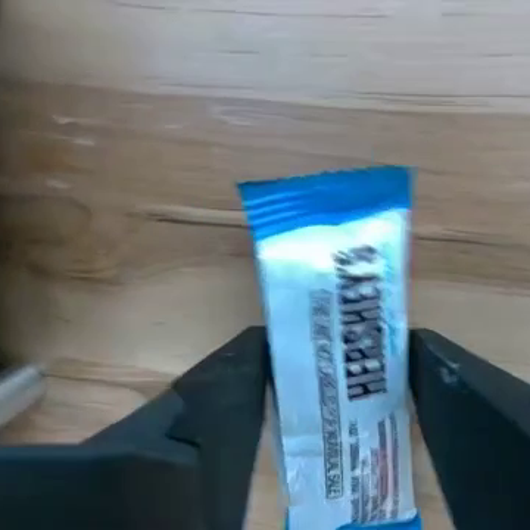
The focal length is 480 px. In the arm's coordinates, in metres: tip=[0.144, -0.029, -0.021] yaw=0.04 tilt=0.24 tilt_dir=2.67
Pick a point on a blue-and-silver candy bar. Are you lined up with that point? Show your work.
Blue-and-silver candy bar: at (343, 346)
Where the gripper would land: (348, 352)
Offset right in the picture ≈ 0.001 m
Offset up in the picture ≈ 0.009 m
Picture right, in the arm's axes = (cos(yaw), sin(yaw)) = (cos(0.04), sin(0.04)) = (0.999, 0.040)
Picture up, in the arm's axes = (-sin(yaw), cos(yaw)) = (-0.040, 0.999)
Move = offset right × picture right + offset up × picture up = 0.001 × (0.999, 0.040) + 0.009 × (-0.040, 0.999) = (0.001, 0.009) m
Target = tip + move = (0.144, -0.029) + (0.001, 0.009) = (0.145, -0.020) m
Distance to move = √(0.001² + 0.009²) = 0.009 m
Lined up (within 0.02 m)? 0.009 < 0.02, so yes
